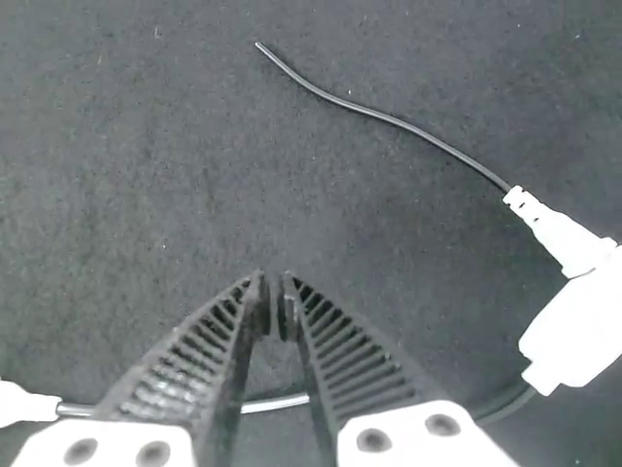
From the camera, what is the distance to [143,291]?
22.4 cm

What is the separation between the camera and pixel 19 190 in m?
0.243

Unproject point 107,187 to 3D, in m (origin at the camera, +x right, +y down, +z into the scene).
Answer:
(-0.114, -0.025, 0.237)

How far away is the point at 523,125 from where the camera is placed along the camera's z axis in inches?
8.67

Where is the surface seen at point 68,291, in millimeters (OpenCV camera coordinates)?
(-130, 30, 229)

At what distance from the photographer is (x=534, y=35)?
22.9cm

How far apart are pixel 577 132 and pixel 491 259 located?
3.06 inches

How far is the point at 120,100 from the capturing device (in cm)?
24.5

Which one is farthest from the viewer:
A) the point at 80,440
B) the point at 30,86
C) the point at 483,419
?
the point at 30,86

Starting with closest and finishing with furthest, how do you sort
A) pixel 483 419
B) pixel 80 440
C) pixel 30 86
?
pixel 80 440
pixel 483 419
pixel 30 86

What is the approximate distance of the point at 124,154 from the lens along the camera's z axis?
0.239 meters

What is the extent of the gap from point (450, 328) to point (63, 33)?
27.2 centimetres

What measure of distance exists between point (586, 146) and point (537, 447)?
143 millimetres

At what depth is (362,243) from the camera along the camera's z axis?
8.53 inches

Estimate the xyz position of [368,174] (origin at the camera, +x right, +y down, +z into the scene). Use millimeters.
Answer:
(26, -30, 222)

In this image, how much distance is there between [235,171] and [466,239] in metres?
0.122

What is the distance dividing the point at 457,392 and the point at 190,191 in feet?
0.539

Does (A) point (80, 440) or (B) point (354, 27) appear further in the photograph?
(B) point (354, 27)

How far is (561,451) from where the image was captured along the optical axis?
0.633ft

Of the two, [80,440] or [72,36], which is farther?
[72,36]

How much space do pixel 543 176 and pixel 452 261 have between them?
62mm

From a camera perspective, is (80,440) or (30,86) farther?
(30,86)

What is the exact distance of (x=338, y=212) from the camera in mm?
221
